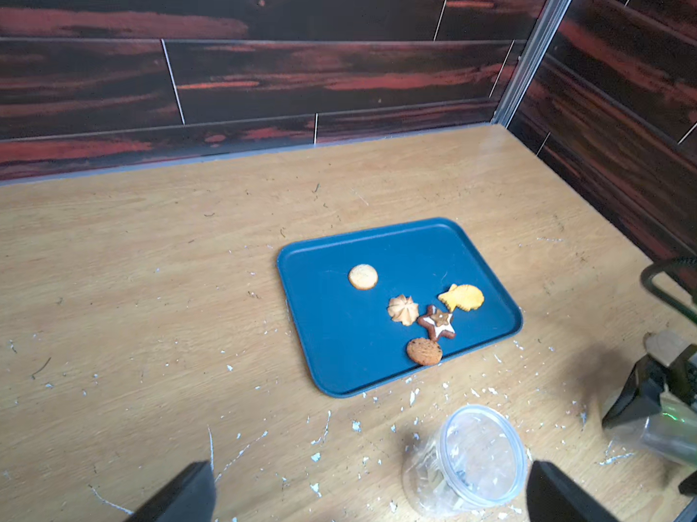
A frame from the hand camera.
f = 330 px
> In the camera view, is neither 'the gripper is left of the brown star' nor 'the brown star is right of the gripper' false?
yes
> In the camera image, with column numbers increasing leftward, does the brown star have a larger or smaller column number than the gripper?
smaller
